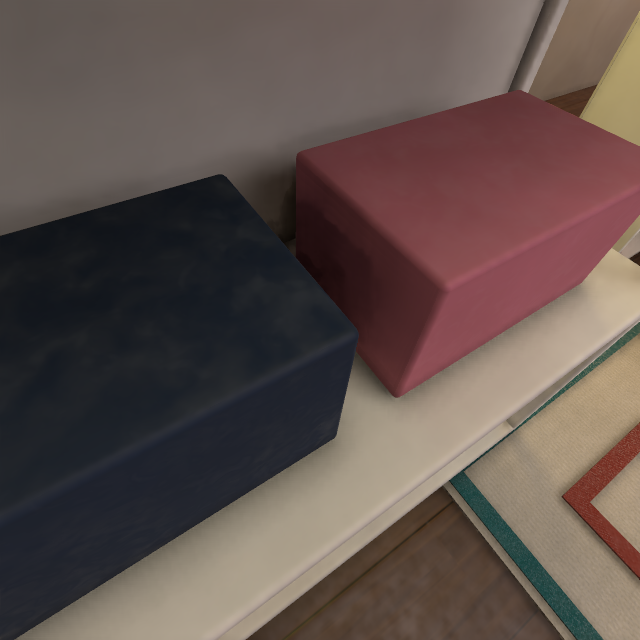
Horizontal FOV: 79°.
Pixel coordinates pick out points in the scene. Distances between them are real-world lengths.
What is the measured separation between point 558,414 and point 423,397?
3.061 ft

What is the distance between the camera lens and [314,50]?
0.477 metres

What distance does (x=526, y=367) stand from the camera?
54.8 cm

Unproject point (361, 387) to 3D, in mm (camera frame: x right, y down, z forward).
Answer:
(56, 91, 515)

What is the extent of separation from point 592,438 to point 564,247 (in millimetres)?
991

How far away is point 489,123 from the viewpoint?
1.735 feet

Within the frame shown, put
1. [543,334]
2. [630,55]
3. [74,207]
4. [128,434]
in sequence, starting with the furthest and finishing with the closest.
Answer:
[630,55] > [543,334] > [74,207] > [128,434]

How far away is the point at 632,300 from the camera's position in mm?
641

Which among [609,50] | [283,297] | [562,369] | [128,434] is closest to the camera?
[128,434]

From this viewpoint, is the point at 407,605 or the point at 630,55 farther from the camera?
the point at 630,55

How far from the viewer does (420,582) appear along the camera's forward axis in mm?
922

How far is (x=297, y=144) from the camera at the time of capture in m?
0.558

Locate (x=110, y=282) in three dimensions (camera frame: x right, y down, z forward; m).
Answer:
(-0.172, -0.031, 0.315)

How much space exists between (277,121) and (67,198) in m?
0.276

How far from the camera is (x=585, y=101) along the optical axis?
2737 mm

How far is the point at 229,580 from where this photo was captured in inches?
14.82

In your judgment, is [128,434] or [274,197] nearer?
[128,434]

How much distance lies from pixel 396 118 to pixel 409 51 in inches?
3.72

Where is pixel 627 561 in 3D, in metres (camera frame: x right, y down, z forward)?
(0.756, 0.594, 0.942)

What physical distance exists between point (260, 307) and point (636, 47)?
1.512 metres

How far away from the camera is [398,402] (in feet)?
1.653

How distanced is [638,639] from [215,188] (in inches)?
50.24
